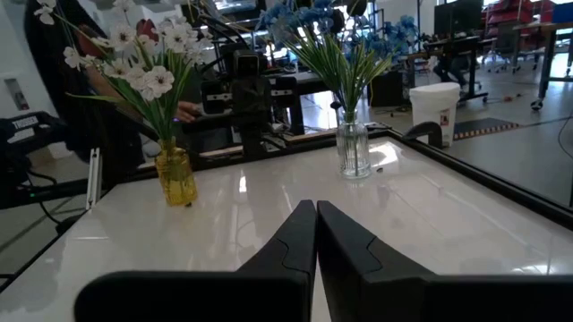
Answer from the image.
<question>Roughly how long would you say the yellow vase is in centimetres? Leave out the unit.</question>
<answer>12.6</answer>
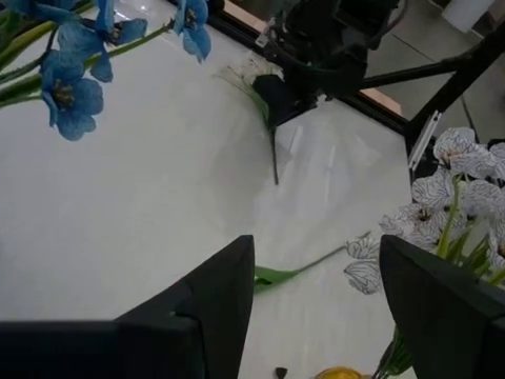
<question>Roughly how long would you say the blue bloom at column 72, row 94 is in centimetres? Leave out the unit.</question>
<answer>3.4</answer>
